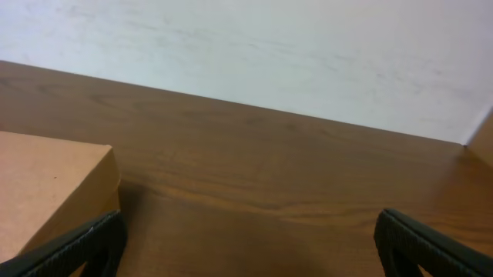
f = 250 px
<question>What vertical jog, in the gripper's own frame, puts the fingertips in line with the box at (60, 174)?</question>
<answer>down: 3.5 cm</answer>
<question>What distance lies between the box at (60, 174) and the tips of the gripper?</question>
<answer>17.4 cm</answer>
